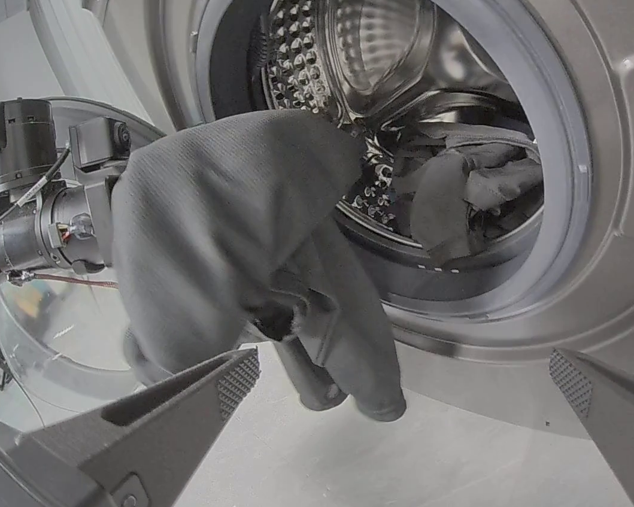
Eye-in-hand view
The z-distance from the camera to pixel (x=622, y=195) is 9.8 cm.
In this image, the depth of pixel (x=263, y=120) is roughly 17.4 cm.
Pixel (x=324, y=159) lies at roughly 19.0 cm from the camera.
